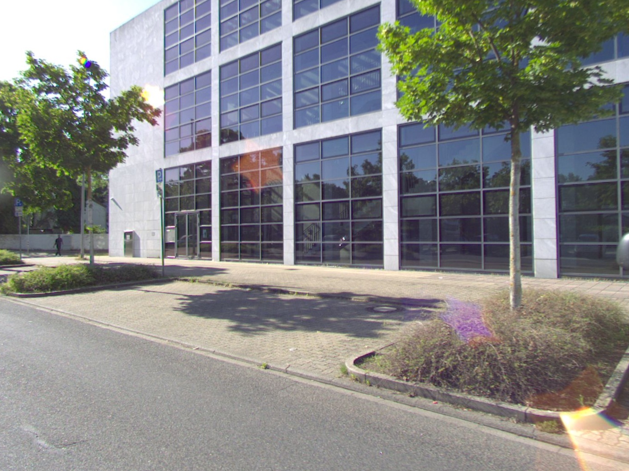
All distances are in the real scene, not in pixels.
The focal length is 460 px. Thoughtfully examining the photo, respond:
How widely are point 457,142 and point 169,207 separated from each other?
58.9ft

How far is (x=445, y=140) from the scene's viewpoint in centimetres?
1588

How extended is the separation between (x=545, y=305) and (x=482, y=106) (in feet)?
8.80

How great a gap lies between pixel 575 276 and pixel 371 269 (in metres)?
6.83

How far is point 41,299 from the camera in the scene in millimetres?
11428

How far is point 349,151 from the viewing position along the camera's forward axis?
18270 mm

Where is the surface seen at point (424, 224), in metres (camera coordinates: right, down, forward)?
(4.60, -0.47, 19.32)

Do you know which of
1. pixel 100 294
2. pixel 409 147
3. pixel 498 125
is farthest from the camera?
pixel 409 147

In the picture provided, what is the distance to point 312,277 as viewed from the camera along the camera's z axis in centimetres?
1520

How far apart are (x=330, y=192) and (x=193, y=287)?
3857cm

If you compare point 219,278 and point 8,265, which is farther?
point 8,265

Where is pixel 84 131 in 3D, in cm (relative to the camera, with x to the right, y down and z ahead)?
(-667, -294, 1300)

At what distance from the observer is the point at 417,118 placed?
256 inches

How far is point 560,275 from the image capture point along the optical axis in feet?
44.5

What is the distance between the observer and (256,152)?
21785mm

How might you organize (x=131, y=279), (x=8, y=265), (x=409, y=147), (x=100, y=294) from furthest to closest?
(x=8, y=265) → (x=409, y=147) → (x=131, y=279) → (x=100, y=294)

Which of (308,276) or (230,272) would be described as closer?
(308,276)

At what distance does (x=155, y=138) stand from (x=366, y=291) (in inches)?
818

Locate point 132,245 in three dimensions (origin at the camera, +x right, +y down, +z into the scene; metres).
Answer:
(-11.69, 0.60, 29.09)

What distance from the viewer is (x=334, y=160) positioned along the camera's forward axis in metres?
18.8

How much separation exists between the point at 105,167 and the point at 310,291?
7.86 metres

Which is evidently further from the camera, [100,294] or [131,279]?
[131,279]

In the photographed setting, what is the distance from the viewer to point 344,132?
1842 cm
